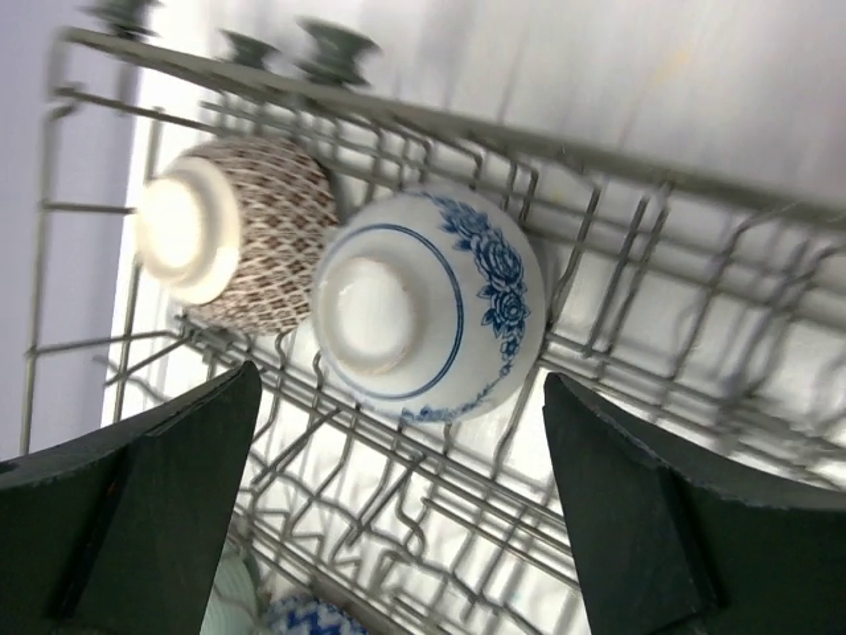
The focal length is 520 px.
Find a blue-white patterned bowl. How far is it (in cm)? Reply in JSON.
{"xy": [423, 311], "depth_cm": 20.6}
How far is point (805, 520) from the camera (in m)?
0.049
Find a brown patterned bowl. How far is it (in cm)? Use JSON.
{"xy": [238, 232], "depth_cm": 24.7}
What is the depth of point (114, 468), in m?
0.081
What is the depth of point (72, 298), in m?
0.374
